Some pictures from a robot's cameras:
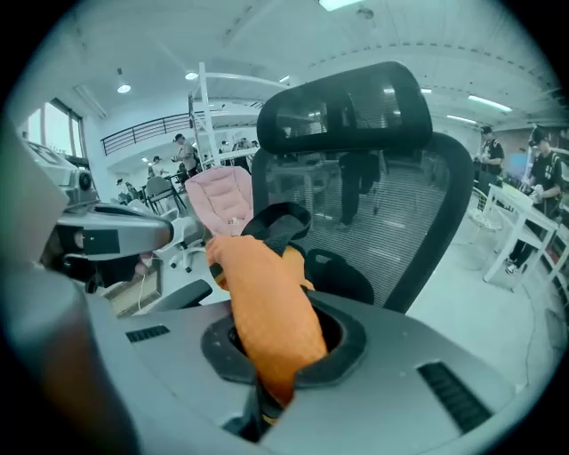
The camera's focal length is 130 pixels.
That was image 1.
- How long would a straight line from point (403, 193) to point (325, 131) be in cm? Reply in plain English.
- 20.1 centimeters or so.
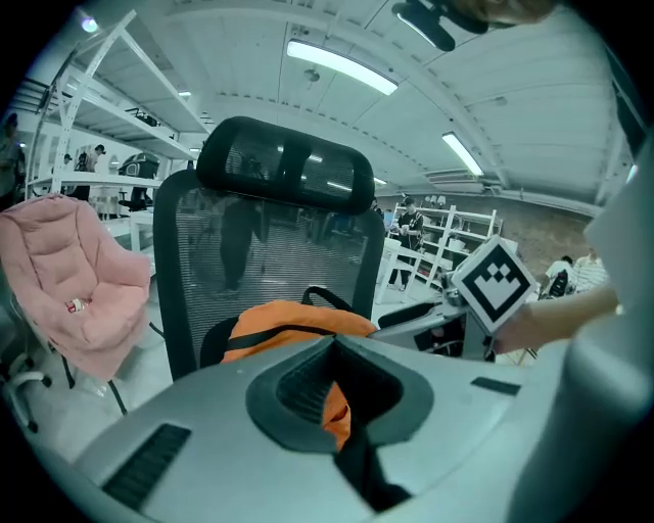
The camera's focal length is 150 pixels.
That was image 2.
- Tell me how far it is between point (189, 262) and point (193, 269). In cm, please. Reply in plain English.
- About 1.6 centimeters, straight-line.
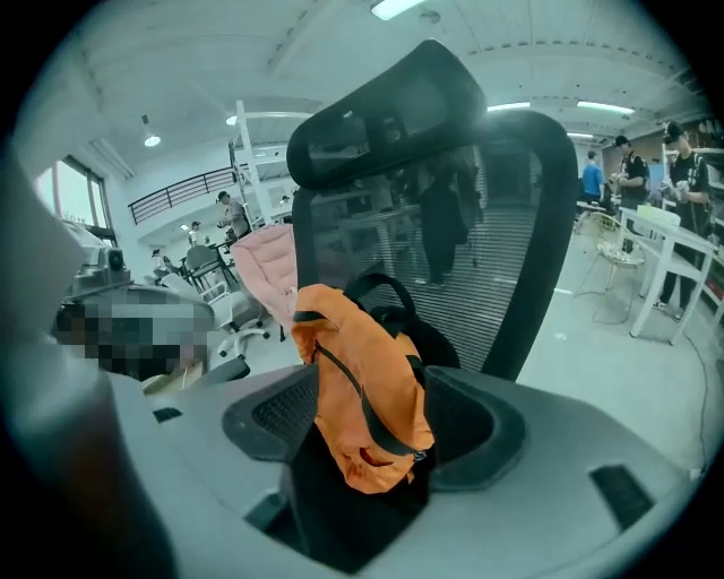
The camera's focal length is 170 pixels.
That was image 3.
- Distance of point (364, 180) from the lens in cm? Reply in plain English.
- It's roughly 28.0 centimeters from the lens.
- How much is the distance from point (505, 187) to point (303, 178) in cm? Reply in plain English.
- Best guess: 35.0 centimeters.
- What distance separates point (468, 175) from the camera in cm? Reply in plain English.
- Approximately 17.9 centimeters.
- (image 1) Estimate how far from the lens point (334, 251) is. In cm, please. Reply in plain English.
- Somewhere near 31.6 centimeters.
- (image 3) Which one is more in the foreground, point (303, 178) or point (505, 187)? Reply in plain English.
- Point (505, 187), it seems.
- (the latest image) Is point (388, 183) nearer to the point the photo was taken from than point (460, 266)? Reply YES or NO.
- NO
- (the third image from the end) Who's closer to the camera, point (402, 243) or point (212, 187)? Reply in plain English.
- Point (402, 243) is closer.
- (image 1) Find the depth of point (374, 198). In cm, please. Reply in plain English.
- Roughly 24.5 centimeters from the viewpoint.
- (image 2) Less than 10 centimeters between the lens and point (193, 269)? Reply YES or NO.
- NO
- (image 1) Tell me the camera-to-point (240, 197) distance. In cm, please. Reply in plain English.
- Roughly 134.7 centimeters.
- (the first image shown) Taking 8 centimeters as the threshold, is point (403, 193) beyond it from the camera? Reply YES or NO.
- YES
